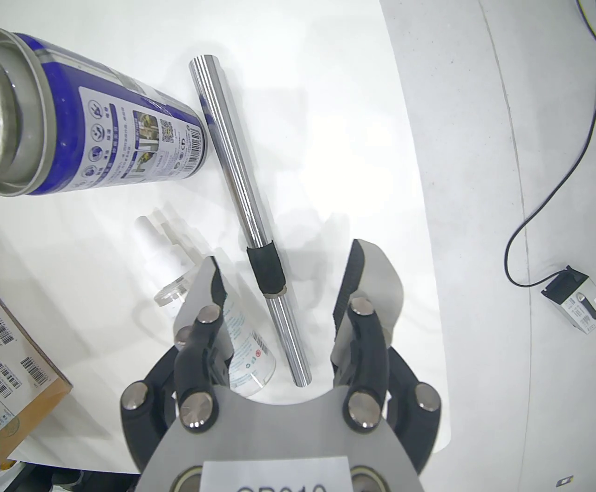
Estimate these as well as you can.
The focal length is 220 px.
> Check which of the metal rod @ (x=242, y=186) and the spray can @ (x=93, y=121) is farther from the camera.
The metal rod.
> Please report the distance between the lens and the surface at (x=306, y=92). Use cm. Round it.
12 cm.
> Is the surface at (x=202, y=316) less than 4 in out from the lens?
Yep.
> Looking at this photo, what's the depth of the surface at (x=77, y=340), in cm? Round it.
21 cm.
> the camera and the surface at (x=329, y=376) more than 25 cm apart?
Nope.
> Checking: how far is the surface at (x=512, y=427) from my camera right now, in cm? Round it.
89 cm.
